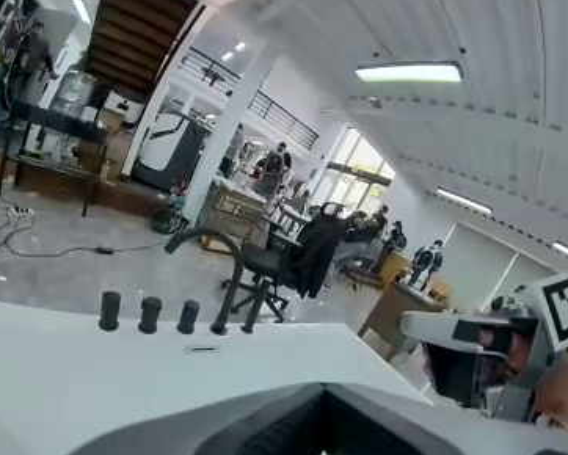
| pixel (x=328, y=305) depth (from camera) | 8.9 feet |
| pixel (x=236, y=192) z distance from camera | 9.2 feet |
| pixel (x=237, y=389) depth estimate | 1.7 feet |
